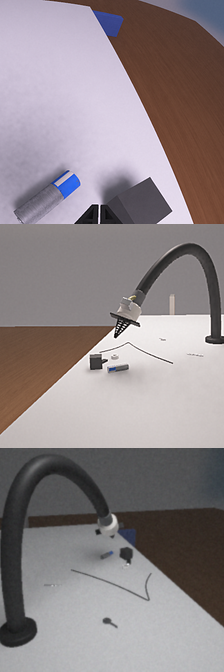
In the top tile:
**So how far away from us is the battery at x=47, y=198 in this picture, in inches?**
About 6.3 inches.

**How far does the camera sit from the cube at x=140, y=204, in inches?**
About 6.5 inches.

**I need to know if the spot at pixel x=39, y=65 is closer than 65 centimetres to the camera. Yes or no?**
Yes.

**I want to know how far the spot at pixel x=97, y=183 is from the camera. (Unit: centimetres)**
About 21.0 centimetres.

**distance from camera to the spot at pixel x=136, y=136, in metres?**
About 0.278 metres.

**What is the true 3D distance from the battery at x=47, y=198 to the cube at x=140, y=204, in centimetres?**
About 8.4 centimetres.

